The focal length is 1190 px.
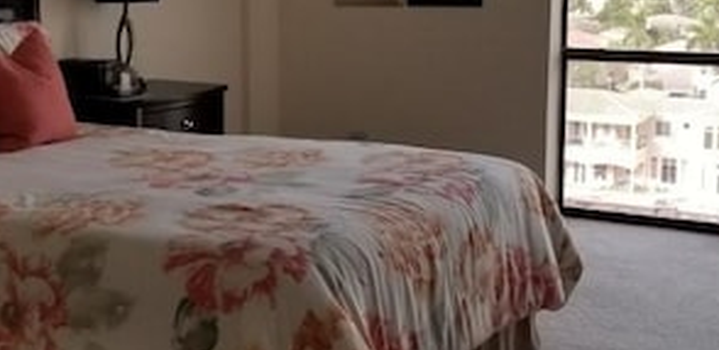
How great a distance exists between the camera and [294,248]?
2.70m

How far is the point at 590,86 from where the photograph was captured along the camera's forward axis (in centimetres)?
606

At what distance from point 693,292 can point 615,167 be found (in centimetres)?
134

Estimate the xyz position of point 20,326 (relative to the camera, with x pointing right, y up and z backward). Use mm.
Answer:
(-828, -372, -2866)

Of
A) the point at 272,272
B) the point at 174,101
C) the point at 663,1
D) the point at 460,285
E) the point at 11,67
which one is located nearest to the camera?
the point at 272,272

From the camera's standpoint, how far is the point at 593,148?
6120mm

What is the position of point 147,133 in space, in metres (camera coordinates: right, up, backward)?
(-0.77, 0.15, -4.33)

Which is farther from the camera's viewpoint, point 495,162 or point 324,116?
point 324,116

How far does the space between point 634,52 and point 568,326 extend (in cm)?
198

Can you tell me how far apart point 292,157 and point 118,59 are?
1784 mm

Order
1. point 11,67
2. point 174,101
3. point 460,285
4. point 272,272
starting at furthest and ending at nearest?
point 174,101, point 11,67, point 460,285, point 272,272

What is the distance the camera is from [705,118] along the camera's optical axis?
584 cm

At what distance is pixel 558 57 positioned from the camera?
238 inches

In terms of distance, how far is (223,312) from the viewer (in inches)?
103

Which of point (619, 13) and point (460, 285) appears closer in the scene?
point (460, 285)

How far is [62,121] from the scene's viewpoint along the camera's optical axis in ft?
13.7

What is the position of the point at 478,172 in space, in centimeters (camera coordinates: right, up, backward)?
(35, 1, -366)

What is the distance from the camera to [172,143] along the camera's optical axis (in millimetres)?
4101

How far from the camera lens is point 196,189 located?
10.9 feet

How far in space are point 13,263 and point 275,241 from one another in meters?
0.68

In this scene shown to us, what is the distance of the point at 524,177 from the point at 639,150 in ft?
7.68

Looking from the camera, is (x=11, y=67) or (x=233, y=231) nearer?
(x=233, y=231)

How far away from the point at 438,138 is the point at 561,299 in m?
2.39
